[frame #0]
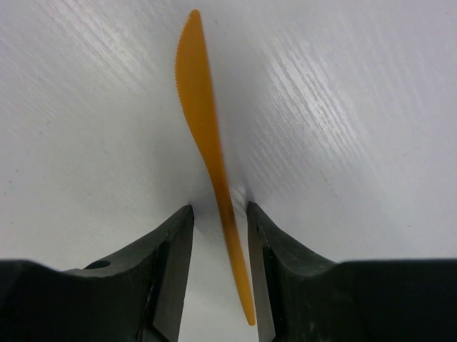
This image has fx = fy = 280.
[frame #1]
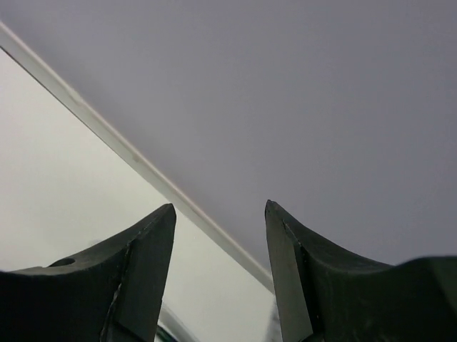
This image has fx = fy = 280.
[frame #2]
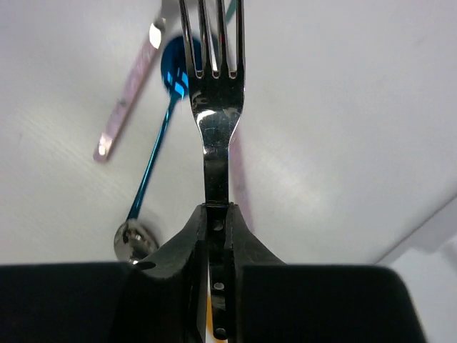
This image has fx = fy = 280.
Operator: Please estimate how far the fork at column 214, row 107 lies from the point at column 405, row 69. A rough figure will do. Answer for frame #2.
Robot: 23 centimeters.
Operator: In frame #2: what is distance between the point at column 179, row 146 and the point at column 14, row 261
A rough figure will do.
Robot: 19 centimeters.
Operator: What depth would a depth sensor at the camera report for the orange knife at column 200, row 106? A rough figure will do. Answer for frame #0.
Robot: 12 centimeters.
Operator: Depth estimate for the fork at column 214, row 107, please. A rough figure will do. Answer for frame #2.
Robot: 12 centimeters.
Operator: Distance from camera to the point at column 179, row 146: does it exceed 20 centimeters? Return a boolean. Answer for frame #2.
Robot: True
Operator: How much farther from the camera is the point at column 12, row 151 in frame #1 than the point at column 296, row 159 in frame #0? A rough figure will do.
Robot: 22 centimeters.
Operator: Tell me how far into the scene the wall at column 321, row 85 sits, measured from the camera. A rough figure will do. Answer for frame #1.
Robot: 32 centimeters.
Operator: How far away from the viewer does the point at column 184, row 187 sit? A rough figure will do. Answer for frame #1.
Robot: 49 centimeters.
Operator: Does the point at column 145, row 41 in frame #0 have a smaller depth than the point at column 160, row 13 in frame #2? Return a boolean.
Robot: True
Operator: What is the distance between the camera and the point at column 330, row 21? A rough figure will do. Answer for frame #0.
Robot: 10 centimeters.
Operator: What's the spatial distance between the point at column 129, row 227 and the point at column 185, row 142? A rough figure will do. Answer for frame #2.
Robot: 9 centimeters.
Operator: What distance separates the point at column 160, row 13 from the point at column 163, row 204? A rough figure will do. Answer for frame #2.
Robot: 16 centimeters.
